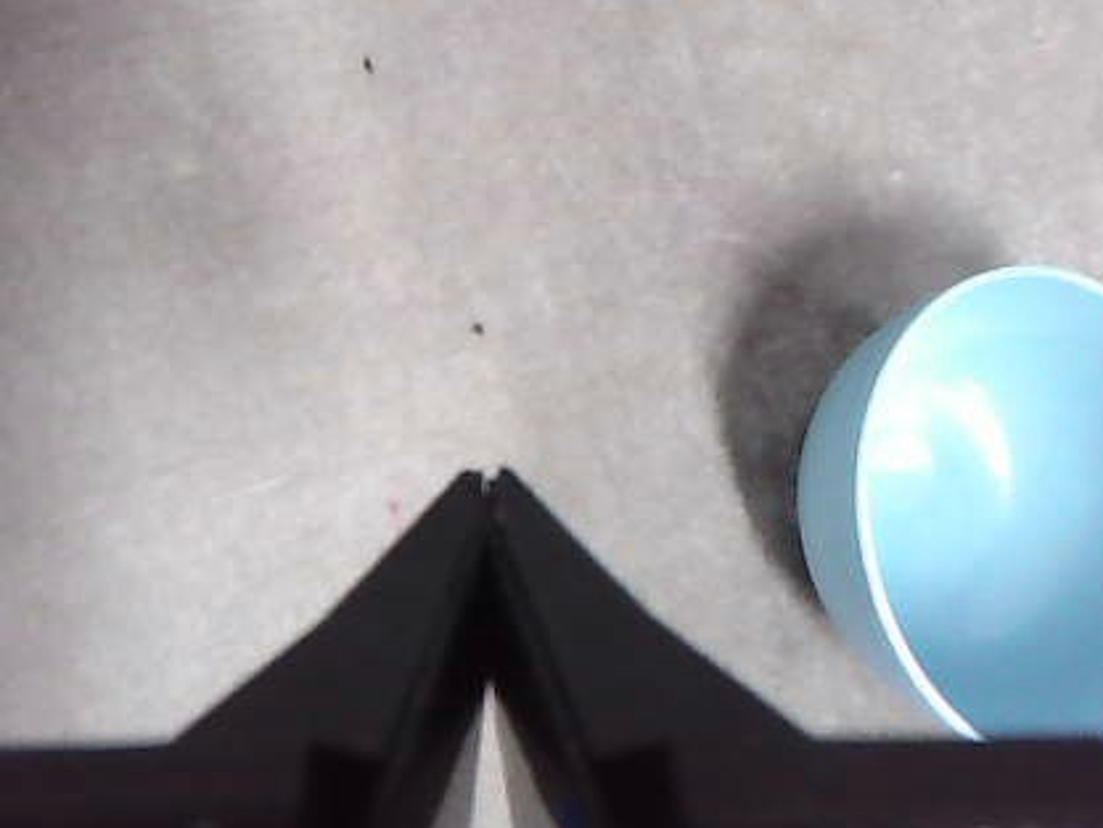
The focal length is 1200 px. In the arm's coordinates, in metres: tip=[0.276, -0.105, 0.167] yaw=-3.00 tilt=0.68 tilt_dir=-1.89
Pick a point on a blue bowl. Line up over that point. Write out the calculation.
Blue bowl: pixel (1022, 522)
Spot straight below the gripper: (256, 540)
Error right in the picture ≈ 0.219 m
Error up in the picture ≈ 0.005 m
Picture right, in the arm's axes = (cos(yaw), sin(yaw)) = (cos(-3.00), sin(-3.00)) = (-0.990, -0.141)
Picture up, in the arm's axes = (-sin(yaw), cos(yaw)) = (0.141, -0.990)
Move = error right × picture right + error up × picture up = 0.219 × (-0.990, -0.141) + 0.005 × (0.141, -0.990) = (-0.216, -0.036) m
Goal = tip + move = (0.276, -0.105) + (-0.216, -0.036) = (0.060, -0.141) m
Distance to move = √((-0.216)² + (-0.036)²) = 0.219 m
Lined up already (within 0.02 m)? 0.219 ≥ 0.02, so no
